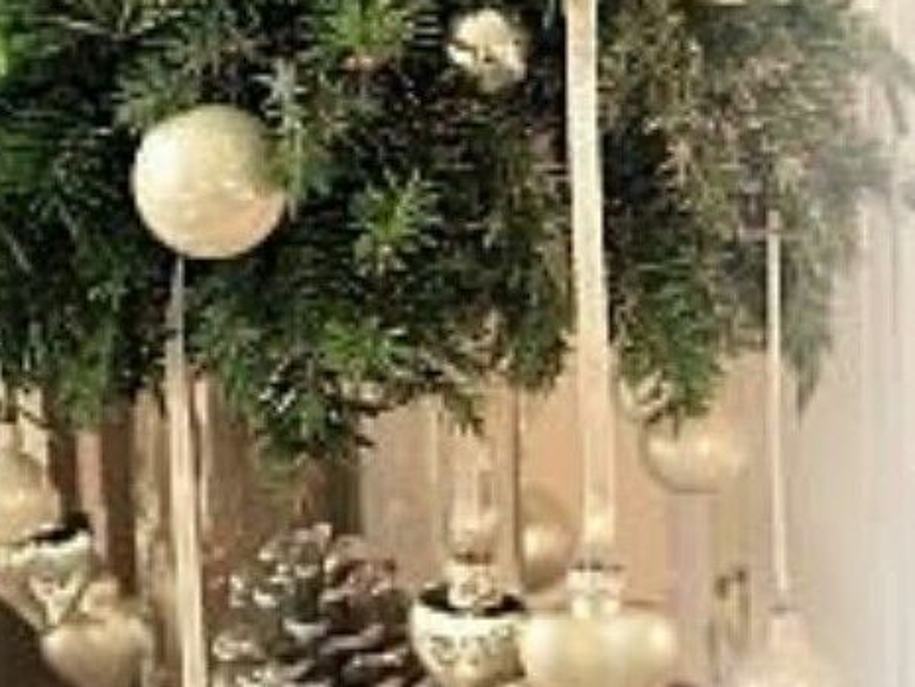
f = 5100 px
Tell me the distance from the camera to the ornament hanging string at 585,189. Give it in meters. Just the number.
1.70
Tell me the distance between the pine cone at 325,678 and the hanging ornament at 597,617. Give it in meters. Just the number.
0.22
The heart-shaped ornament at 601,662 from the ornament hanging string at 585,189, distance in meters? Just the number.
0.16
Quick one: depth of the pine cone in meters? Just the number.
1.91
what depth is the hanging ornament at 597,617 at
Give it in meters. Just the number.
1.71
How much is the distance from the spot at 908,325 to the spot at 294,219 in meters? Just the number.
0.47
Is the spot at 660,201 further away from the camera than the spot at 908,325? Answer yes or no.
No.
